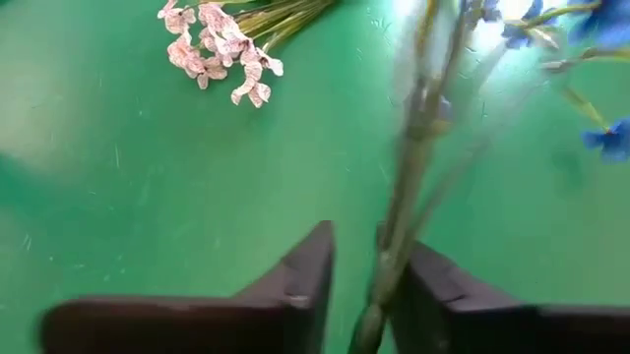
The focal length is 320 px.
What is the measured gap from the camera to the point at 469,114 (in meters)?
0.252

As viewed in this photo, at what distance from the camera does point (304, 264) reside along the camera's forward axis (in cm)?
7.3

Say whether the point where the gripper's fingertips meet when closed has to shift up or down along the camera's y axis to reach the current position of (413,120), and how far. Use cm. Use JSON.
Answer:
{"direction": "up", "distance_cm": 6.6}

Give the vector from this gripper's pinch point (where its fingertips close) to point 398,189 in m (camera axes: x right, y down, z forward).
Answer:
(0.046, -0.012, 0.114)

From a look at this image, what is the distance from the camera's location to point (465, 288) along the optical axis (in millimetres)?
62

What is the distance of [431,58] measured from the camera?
281 mm

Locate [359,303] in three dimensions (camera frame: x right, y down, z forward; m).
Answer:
(0.025, 0.075, 0.193)

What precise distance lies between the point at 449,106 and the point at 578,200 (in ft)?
0.362

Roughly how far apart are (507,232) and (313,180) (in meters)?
0.135

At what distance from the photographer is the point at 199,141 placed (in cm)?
25.4

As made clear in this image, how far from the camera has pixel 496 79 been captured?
0.871ft

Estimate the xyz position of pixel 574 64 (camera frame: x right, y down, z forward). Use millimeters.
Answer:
(219, -98, 269)

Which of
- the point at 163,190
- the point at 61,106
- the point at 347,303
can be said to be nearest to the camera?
the point at 347,303

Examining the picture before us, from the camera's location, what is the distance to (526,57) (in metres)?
0.274

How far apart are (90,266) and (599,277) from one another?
32.6 cm

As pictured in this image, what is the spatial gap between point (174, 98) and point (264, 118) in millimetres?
85

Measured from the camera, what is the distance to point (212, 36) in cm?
28.0

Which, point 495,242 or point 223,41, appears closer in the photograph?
point 495,242

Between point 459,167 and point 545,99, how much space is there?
10.1 centimetres

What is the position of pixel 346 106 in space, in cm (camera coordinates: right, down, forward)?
(2.3, -6.0, 26.2)

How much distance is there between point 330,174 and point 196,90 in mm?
145

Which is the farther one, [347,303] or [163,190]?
[163,190]

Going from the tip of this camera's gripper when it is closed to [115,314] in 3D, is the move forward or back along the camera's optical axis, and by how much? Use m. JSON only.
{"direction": "back", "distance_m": 0.074}

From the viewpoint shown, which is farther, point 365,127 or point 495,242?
point 365,127

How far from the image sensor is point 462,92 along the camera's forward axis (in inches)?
10.30

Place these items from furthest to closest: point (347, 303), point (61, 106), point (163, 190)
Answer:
point (61, 106) → point (163, 190) → point (347, 303)

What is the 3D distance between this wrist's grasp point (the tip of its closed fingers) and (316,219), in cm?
11.0
